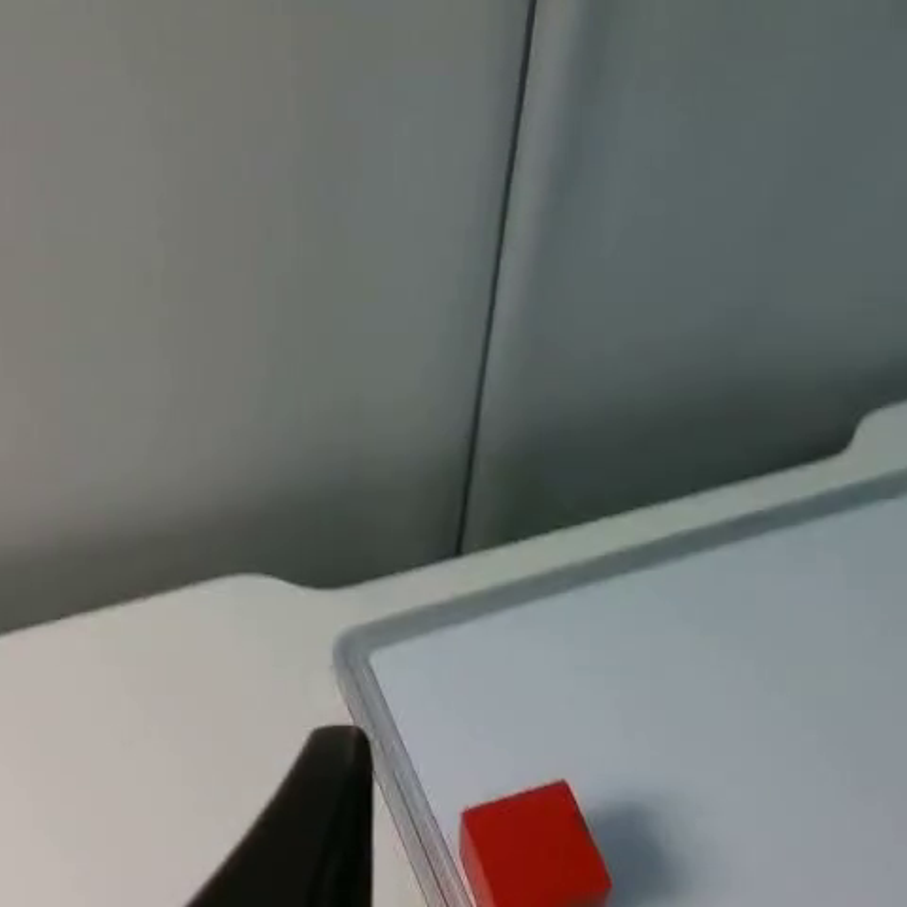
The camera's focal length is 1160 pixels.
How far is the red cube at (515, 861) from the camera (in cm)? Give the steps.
Real span: about 5.8 cm
Opposite edges: (467, 877), (591, 839)
Span in the image = sqrt((591 - 467)^2 + (877 - 839)^2) = 130 px
Distance = focal length * real span / span in the image = 1160 * 5.8 / 130 = 51.8 cm
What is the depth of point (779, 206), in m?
0.626
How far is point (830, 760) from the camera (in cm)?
58.1
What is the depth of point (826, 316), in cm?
71.2
